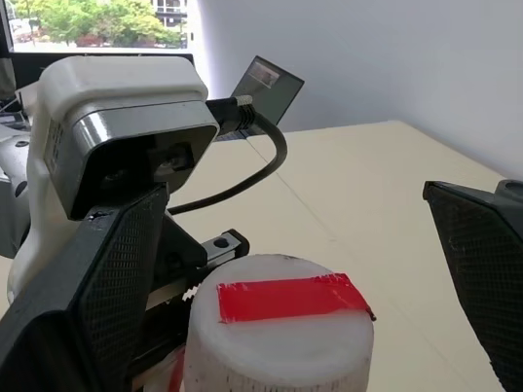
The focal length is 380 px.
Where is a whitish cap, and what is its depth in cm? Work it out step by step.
Position in the image: (283, 324)
Opposite edges: (189, 322), (373, 322)
Size in the image = 373 - 189 = 184 px
Actual size ≈ 4.7 cm
Depth = focal length * actual size / size in the image = 380 * 4.7 / 184 = 9.7 cm
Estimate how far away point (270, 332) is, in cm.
9.0
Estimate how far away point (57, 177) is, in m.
0.109
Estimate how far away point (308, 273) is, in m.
0.107
